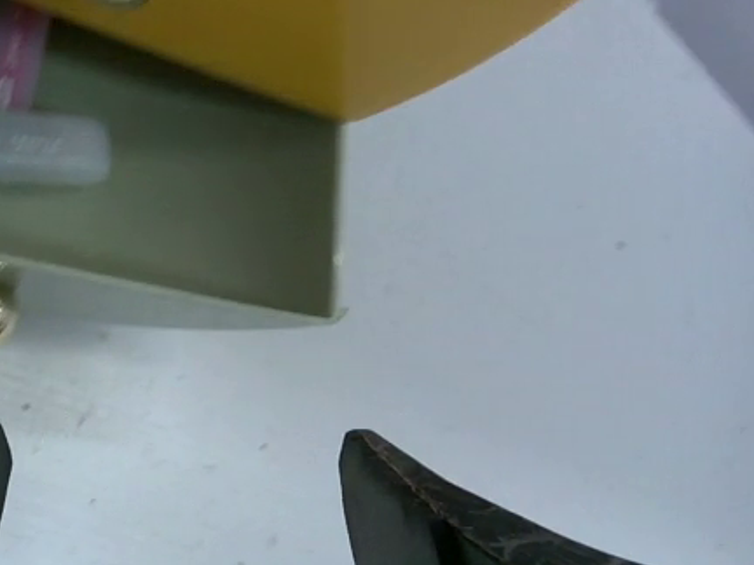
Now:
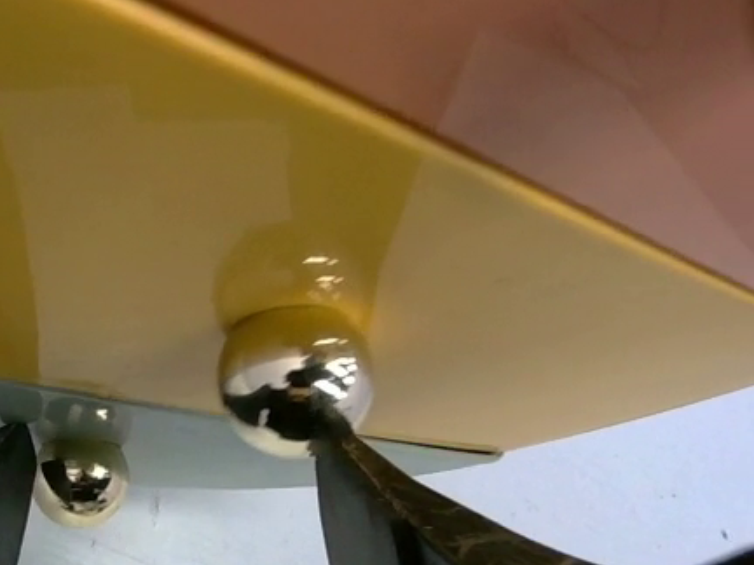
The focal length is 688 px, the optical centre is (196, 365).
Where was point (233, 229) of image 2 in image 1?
out of view
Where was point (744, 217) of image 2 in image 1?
out of view
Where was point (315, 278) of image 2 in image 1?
out of view
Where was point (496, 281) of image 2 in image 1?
out of view
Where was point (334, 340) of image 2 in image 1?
out of view
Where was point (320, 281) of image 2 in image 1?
out of view
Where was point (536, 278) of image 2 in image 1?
out of view
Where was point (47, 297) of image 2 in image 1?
out of view
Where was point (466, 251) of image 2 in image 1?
out of view
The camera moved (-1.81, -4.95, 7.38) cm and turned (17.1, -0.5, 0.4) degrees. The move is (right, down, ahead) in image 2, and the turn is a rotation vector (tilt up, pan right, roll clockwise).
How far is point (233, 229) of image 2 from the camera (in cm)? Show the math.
Same point in image 1: out of view, so can't triangulate
Depth by eye ≈ 8.1 cm
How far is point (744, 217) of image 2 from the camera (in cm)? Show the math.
Same point in image 1: out of view, so can't triangulate
Depth by eye ≈ 8.6 cm
